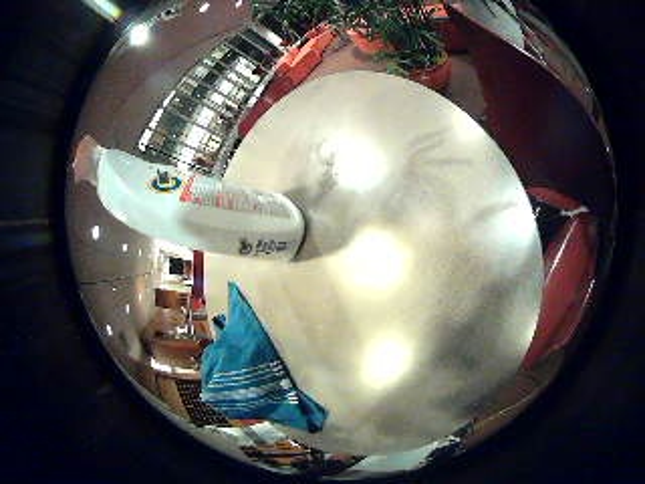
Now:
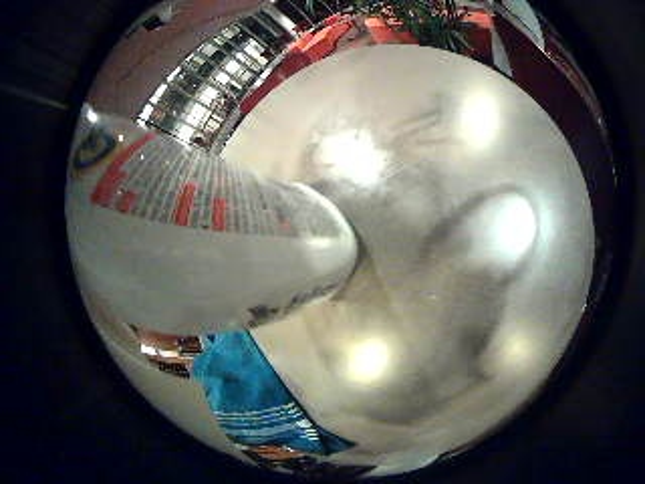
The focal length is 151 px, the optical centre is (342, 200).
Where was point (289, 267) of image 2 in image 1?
[255, 227]
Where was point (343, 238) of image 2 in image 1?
[291, 221]
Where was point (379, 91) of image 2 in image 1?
[324, 122]
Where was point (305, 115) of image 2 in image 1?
[282, 143]
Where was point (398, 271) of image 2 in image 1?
[323, 238]
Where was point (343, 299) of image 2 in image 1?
[299, 261]
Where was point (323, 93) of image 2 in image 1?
[294, 124]
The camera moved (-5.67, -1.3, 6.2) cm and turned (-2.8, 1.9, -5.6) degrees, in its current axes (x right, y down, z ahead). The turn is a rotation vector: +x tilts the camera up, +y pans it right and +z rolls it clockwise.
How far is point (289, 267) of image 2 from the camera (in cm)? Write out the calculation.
In image 1: (255, 227)
Lens distortion: too large to triangulate
Depth ≈ 4.5 cm
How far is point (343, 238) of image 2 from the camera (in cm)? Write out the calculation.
In image 1: (291, 221)
Lens distortion: small
With the camera's turn undone = (291, 221) rotated by (2.8, -1.9, 5.6) degrees = (284, 208)
Disparity in x = 284 - 343 = -59 px
Pixels from centre = 284 - 342 = -58 px
Depth = (focal length · move right - pixels from centre · move ahead) / disparity = (151 · (-5.67) - (-58) · 6.2) / (-59) = (-856.17 - (-359.6)) / (-59) = -496.57 / (-59) = 8.4 cm
